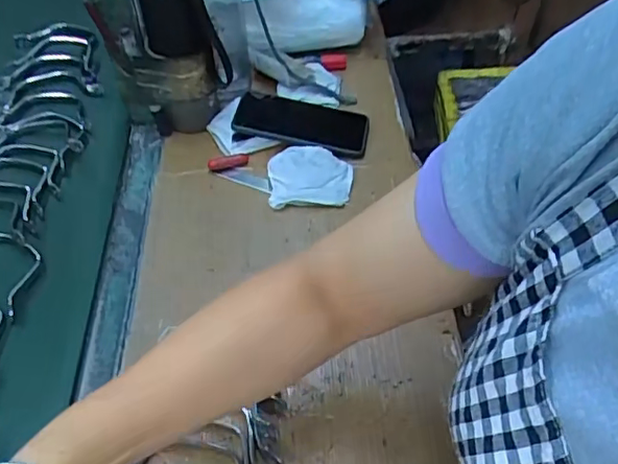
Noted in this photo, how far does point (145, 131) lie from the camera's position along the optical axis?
0.74m

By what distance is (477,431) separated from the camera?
28.2 centimetres

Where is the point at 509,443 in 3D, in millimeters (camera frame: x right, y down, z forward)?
(92, 97, 260)

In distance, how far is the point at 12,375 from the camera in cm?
51.8

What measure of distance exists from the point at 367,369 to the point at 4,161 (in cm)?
51.9

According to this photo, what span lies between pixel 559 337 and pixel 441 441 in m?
0.26

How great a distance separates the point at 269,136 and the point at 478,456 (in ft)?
1.72

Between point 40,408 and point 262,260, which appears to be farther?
point 262,260

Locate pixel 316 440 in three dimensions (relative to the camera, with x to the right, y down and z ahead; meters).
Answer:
(0.006, 0.174, 0.469)

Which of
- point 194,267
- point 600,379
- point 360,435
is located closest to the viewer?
point 600,379

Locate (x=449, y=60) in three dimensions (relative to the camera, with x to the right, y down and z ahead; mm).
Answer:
(324, -392, 1419)

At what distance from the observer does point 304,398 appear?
497 millimetres

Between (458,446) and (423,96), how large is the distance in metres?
1.27

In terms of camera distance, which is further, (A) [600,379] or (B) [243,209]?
(B) [243,209]

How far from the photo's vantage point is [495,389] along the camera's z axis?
271mm

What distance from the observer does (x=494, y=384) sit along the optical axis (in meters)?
0.27

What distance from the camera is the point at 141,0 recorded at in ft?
2.30

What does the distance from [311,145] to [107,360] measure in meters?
0.35

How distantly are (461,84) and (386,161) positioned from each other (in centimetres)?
52.4

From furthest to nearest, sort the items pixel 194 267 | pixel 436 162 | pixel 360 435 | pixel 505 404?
1. pixel 194 267
2. pixel 360 435
3. pixel 436 162
4. pixel 505 404

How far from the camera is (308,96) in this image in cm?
78.7

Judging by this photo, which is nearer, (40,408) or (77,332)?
(40,408)

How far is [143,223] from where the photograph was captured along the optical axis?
25.62 inches
